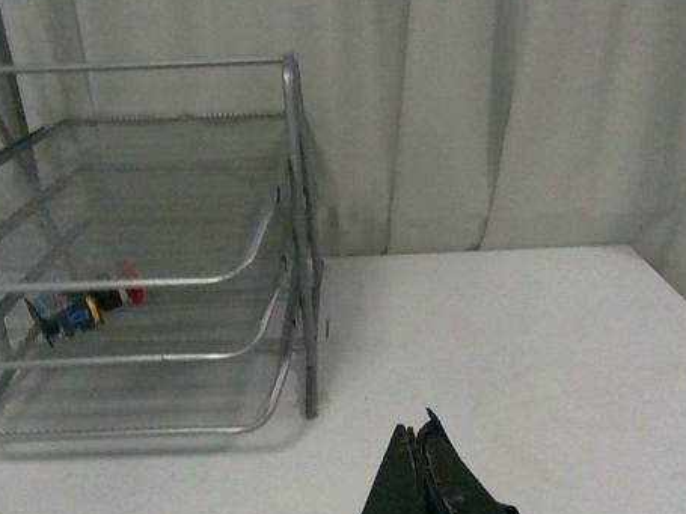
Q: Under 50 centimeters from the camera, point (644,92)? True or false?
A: False.
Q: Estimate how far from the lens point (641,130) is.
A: 67.1 centimeters.
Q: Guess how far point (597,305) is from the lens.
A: 63.0 centimeters.
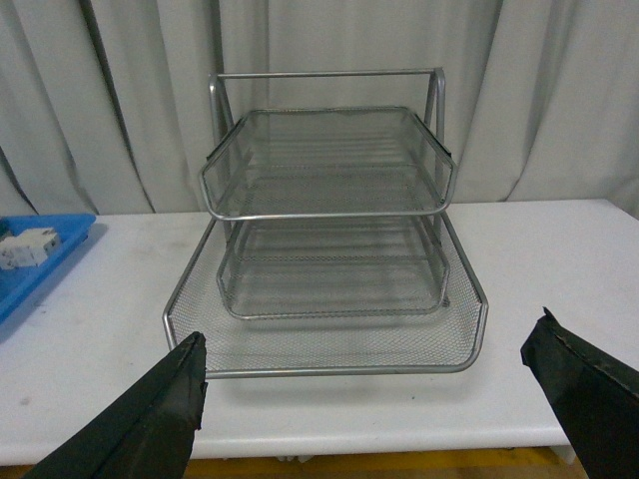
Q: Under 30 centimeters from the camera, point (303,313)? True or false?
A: False.
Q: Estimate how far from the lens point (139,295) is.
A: 54.1 centimeters.
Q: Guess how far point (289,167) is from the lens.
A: 69.6 centimeters.
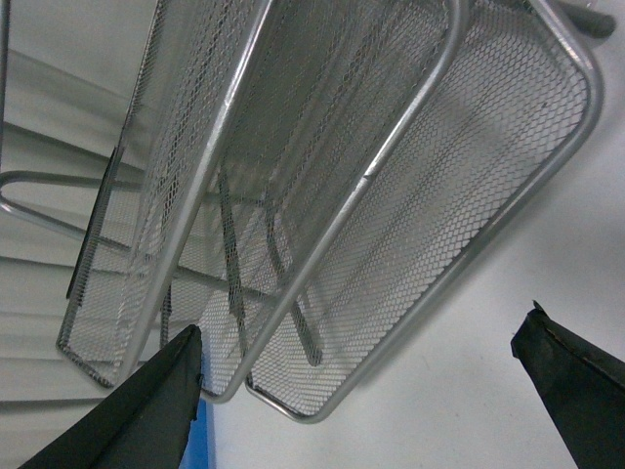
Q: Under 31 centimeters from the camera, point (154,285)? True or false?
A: True.
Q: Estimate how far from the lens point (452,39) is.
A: 12.8 centimeters.
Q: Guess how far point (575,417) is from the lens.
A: 8.3 centimeters.
